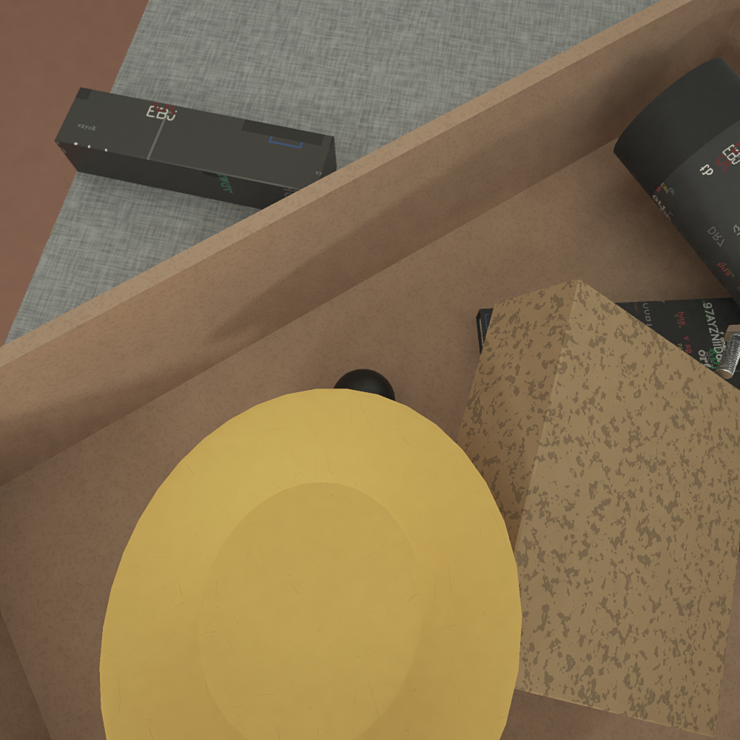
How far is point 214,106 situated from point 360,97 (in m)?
0.114

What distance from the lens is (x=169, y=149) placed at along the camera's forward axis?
0.402 m

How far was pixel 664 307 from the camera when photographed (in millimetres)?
384

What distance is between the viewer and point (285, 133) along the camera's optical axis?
1.333 feet

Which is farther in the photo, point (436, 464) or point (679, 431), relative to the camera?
point (679, 431)

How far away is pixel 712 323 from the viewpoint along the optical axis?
14.96 inches

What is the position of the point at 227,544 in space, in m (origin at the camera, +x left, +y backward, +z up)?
(0.066, -0.272, -0.081)

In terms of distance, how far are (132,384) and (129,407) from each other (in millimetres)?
30

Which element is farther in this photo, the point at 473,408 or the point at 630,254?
the point at 630,254

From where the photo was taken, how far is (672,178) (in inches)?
13.73

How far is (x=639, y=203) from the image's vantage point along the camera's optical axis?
0.425 m

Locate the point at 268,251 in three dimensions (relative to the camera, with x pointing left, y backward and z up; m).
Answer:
(0.053, -0.307, 0.062)

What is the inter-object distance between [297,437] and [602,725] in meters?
0.236

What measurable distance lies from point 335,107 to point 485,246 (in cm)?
16.6

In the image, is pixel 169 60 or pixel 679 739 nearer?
pixel 679 739

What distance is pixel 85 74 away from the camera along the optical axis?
1359 mm

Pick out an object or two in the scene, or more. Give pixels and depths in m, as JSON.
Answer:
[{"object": "box", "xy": [610, 503], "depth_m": 0.250}]

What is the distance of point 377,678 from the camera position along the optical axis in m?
0.219
